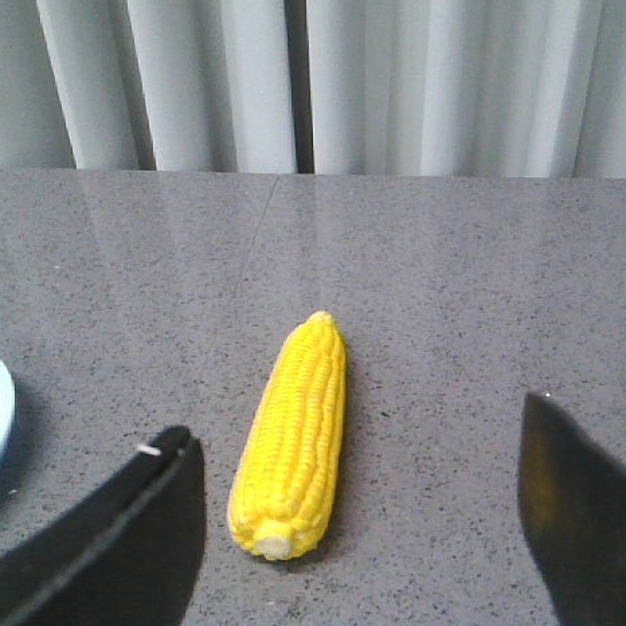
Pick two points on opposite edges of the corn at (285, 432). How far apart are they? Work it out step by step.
Real span ≈ 4.8 cm
Endpoints: (253, 423), (339, 448)
Span in the image = sqrt((339 - 253)^2 + (448 - 423)^2) = 90 px
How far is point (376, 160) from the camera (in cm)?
73.2
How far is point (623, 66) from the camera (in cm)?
65.6
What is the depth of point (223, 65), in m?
0.680
